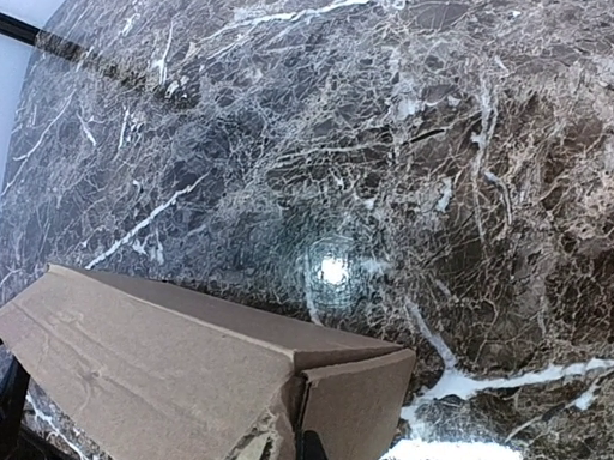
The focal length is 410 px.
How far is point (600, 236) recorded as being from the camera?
13.9cm

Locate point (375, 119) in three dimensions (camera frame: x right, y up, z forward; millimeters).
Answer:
(35, 57, 204)

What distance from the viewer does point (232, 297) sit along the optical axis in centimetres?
23.8

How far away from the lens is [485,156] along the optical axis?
0.171 m

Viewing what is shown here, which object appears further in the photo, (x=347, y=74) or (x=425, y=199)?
(x=347, y=74)

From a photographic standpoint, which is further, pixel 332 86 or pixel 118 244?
pixel 118 244

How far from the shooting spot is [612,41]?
0.141 m

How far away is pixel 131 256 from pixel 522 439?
287mm

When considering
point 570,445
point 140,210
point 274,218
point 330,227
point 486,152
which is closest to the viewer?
point 570,445

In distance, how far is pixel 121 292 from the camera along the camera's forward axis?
0.519 ft

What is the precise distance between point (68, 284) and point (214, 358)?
0.363 feet

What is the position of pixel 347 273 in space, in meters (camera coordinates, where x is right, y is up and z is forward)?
(0.020, -0.021, 0.200)

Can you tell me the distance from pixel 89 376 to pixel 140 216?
199 millimetres

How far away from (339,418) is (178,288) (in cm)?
16.7

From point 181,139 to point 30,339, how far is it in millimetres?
183

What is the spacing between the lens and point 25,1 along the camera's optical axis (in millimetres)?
585

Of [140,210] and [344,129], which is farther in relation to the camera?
[140,210]

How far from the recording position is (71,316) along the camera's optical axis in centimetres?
15.4

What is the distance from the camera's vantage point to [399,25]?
8.05 inches

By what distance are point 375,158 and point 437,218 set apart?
0.044 meters

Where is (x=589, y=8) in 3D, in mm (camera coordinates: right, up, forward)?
(138, 108, 147)

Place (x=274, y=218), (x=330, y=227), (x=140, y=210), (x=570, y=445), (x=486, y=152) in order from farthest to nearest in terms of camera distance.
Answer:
(x=140, y=210)
(x=274, y=218)
(x=330, y=227)
(x=486, y=152)
(x=570, y=445)

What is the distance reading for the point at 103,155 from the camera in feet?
1.165
